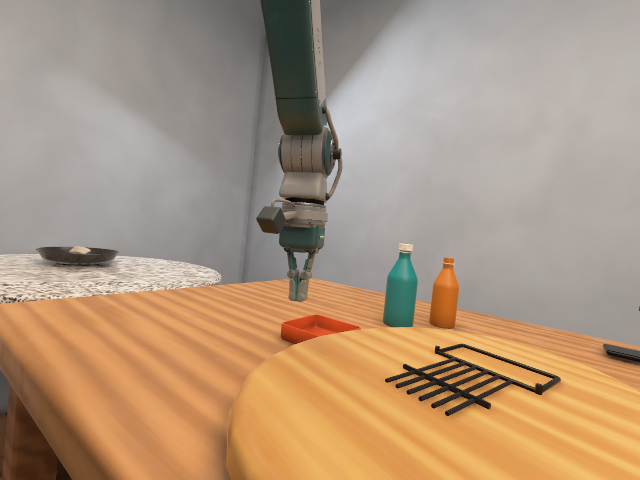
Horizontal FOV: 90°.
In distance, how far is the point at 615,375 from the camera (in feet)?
1.847

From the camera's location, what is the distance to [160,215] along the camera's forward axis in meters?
1.865

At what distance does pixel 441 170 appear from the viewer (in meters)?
1.578

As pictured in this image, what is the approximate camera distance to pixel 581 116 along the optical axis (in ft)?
4.159

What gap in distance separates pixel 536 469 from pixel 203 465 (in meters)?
0.252

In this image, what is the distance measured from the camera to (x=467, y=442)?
251 mm

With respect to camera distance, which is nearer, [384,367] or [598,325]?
[384,367]

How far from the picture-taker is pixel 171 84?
184.5 centimetres

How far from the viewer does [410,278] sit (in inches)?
28.25

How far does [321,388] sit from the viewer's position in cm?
31.5

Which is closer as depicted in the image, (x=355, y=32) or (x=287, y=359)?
(x=287, y=359)

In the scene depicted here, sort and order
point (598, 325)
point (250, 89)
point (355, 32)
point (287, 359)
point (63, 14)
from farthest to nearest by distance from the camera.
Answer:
1. point (250, 89)
2. point (355, 32)
3. point (63, 14)
4. point (598, 325)
5. point (287, 359)

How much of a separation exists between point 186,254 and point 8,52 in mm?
1195

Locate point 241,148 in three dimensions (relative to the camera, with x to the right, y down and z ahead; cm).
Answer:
(-56.1, -65.4, 228.7)

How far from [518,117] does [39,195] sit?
7.017 ft

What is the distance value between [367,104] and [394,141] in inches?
11.72

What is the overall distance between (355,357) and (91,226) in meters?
1.690

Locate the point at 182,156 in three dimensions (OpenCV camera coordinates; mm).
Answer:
(-833, -506, 1939)

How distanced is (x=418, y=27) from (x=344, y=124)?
0.611 metres

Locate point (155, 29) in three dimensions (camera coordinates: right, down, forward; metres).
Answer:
(-0.898, -1.149, 1.748)

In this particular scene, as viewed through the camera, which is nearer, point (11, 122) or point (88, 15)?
point (11, 122)

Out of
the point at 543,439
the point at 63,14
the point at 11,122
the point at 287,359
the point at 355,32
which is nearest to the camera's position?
the point at 543,439

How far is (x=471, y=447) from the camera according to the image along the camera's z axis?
0.245 m
